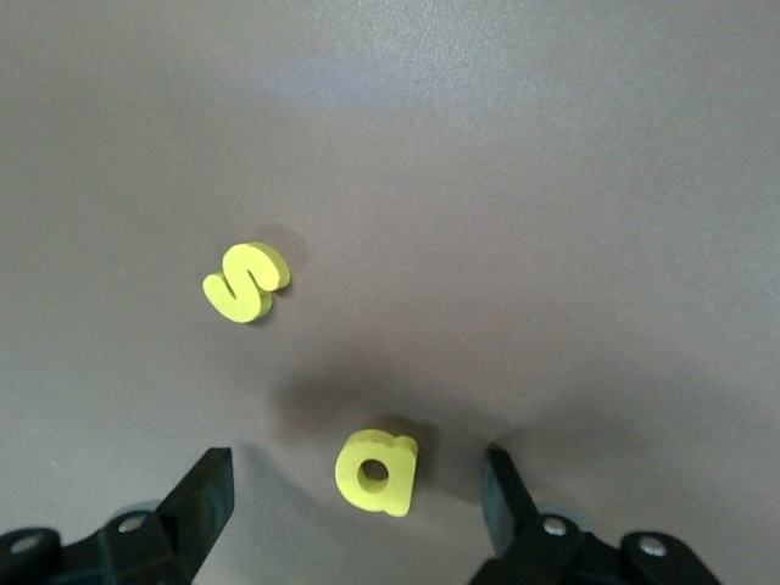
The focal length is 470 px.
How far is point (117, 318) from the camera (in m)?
0.16
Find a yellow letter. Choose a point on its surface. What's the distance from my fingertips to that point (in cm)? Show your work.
Where the fingertips would meet: at (361, 466), depth: about 16.4 cm
Yellow letter: at (388, 494), depth: about 14.7 cm
Forward = object depth - fingertip depth = 14.7 - 16.4 = -1.7 cm
Right of the fingertips: about 0.9 cm
Down from the fingertips: about 0.3 cm
Distance = sqrt(forward^2 + right^2 + down^2) = sqrt((-1.7)^2 + 0.9^2 + 0.3^2) = 1.9 cm
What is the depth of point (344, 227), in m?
0.14
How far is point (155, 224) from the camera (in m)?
0.15
